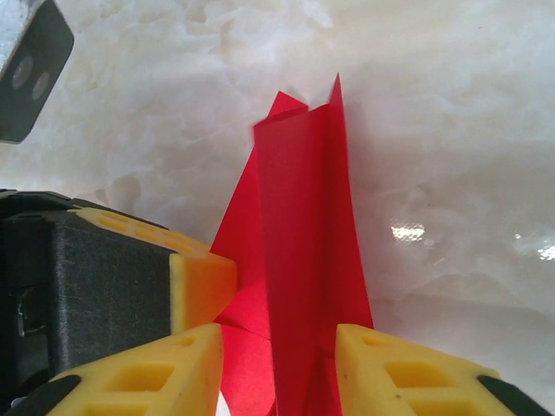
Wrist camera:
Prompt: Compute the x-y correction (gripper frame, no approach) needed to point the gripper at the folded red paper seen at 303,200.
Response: 0.008 metres right, 0.027 metres up.

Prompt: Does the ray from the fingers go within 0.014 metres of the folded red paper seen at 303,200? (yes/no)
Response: No.

